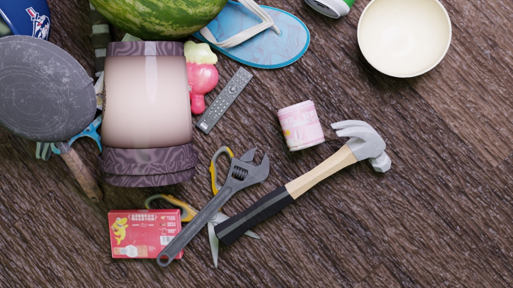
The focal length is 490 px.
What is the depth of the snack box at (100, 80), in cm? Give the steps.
Edges: (136, 37), (96, 108)
True size parallel to the image plane ≈ 15.0 cm
Apparent size = √((136 - 96)² + (108 - 37)²) = 81 px
Distance = focal length · true size / apparent size = 490 · 15.0 / 81 = 90.7 cm
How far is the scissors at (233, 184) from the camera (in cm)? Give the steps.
Edges: (265, 153), (158, 264)
True size parallel to the image plane ≈ 28.4 cm
Apparent size = √((265 - 158)² + (264 - 153)²) = 154 px
Distance = focal length · true size / apparent size = 490 · 28.4 / 154 = 90.4 cm
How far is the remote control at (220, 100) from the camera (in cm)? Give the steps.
Edges: (247, 70), (201, 130)
True size parallel to the image plane ≈ 14.0 cm
Apparent size = √((247 - 201)² + (130 - 70)²) = 76 px
Distance = focal length · true size / apparent size = 490 · 14.0 / 76 = 90.3 cm
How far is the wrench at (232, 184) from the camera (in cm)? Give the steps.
Edges: (157, 257), (268, 158)
True size parallel to the image plane ≈ 26.6 cm
Apparent size = √((268 - 157)² + (257 - 158)²) = 149 px
Distance = focal length · true size / apparent size = 490 · 26.6 / 149 = 87.5 cm
